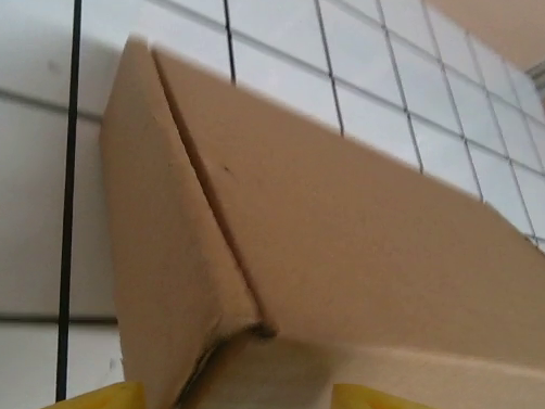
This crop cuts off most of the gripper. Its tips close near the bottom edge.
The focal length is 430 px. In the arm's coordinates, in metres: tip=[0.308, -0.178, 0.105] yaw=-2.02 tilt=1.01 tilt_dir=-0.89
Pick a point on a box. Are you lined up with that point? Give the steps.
Box: pixel (353, 245)
Going straight down, the gripper lands at: (237, 403)
Gap right in the picture ≈ 0.044 m
Gap up in the picture ≈ 0.049 m
Picture right, in the arm's axes = (cos(yaw), sin(yaw)) = (cos(-2.02), sin(-2.02)) = (-0.434, -0.901)
Picture up, in the arm's axes = (-sin(yaw), cos(yaw)) = (0.901, -0.434)
Move = gap right × picture right + gap up × picture up = 0.044 × (-0.434, -0.901) + 0.049 × (0.901, -0.434) = (0.025, -0.061) m
New position = tip + move = (0.308, -0.178) + (0.025, -0.061) = (0.333, -0.239) m
Distance to move = √(0.025² + (-0.061)²) = 0.066 m
Lined up (within 0.02 m)? 0.066 ≥ 0.02, so no
